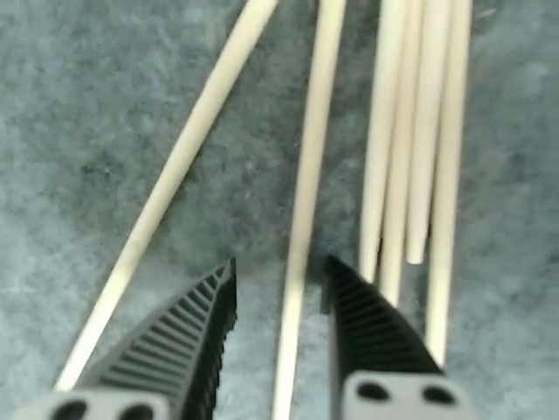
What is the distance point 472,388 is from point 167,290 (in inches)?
4.13

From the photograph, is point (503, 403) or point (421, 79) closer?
point (421, 79)

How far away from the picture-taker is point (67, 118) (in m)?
0.111

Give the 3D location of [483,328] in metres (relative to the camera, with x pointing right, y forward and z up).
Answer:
(0.065, 0.122, -0.037)

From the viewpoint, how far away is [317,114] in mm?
100

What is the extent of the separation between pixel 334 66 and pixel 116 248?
0.083 m

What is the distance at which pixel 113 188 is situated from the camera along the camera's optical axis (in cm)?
11.7

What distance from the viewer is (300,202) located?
0.360 ft

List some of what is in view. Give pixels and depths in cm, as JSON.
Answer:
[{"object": "carpet", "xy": [79, 97], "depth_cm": 10.8}]

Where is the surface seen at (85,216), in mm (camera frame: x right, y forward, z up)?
(-56, 121, -3)

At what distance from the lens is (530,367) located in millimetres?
127

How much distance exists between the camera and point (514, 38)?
0.292 feet

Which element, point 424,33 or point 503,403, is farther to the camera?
point 503,403

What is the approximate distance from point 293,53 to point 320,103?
1.4cm

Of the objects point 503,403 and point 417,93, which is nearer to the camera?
point 417,93

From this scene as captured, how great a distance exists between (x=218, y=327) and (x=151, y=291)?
3.7cm

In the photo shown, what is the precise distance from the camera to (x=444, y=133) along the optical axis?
0.323ft

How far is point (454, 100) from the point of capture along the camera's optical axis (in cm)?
9.6
